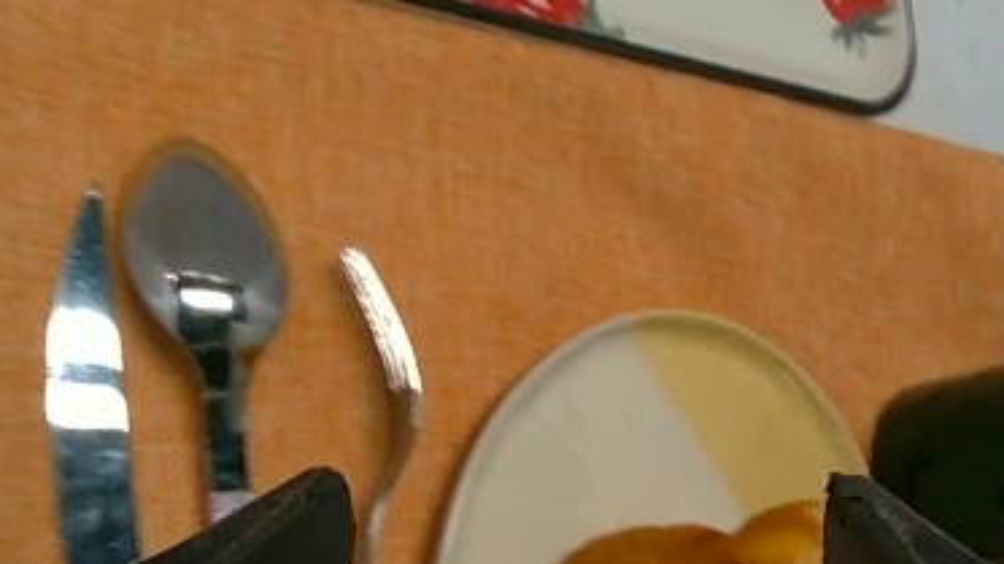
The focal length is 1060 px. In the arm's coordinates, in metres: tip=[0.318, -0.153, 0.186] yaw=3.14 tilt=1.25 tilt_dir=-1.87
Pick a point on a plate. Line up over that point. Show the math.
Plate: at (589, 438)
Where the gripper would land: (195, 560)
Gap right in the picture ≈ 0.122 m
Gap up in the picture ≈ 0.046 m
Picture right, in the arm's axes = (cos(yaw), sin(yaw)) = (cos(3.14), sin(3.14)) = (-1.000, 0.002)
Picture up, in the arm's axes = (-sin(yaw), cos(yaw)) = (-0.002, -1.000)
Move = gap right × picture right + gap up × picture up = 0.122 × (-1.000, 0.002) + 0.046 × (-0.002, -1.000) = (-0.122, -0.046) m
New position = tip + move = (0.318, -0.153) + (-0.122, -0.046) = (0.196, -0.199) m
Length of the move = √((-0.122)² + (-0.046)²) = 0.130 m
Lined up to begin with (within 0.02 m)? 0.130 ≥ 0.02, so no
